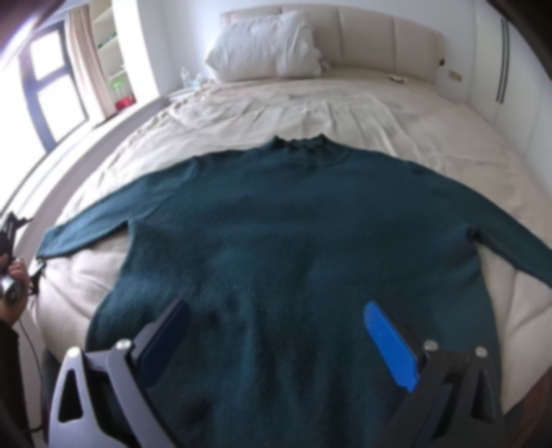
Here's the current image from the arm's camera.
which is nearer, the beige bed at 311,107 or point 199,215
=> Point 199,215.
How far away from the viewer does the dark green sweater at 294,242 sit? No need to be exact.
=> 22 cm.
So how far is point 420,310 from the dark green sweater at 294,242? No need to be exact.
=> 15 cm.
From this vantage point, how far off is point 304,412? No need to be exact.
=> 12 cm.
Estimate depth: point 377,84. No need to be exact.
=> 81 cm.
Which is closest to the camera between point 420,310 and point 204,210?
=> Point 420,310.
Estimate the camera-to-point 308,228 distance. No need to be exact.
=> 23 cm.
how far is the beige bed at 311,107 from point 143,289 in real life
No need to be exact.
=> 60 cm.
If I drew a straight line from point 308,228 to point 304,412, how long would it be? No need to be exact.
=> 18 cm.
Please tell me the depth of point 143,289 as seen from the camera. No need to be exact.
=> 19 cm.
